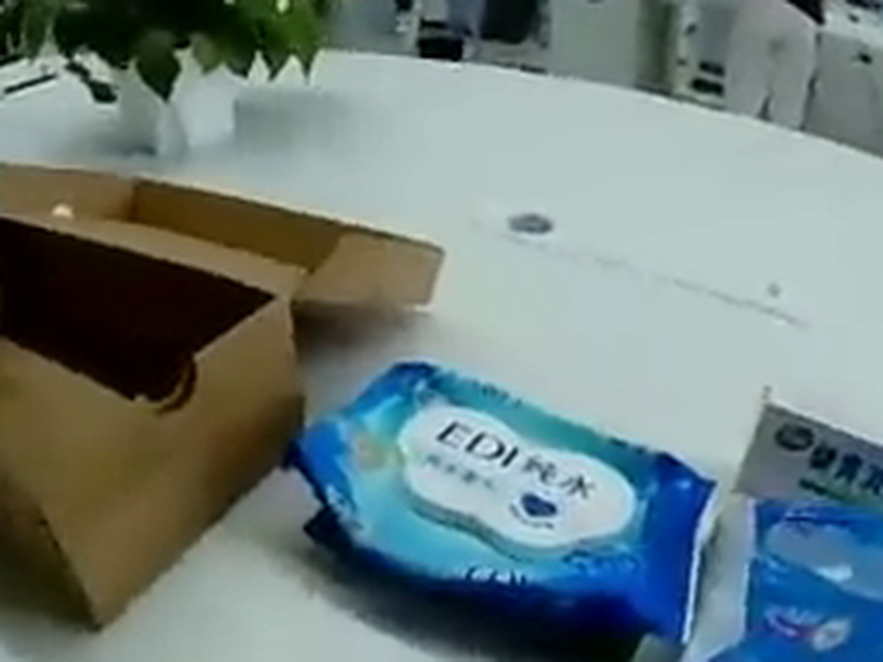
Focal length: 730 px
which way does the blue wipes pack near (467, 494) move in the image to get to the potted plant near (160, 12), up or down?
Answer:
up
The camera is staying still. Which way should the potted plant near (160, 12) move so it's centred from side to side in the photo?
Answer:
right
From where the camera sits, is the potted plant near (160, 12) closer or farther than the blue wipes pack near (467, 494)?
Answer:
farther
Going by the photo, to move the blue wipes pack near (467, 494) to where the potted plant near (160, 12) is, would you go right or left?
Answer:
left
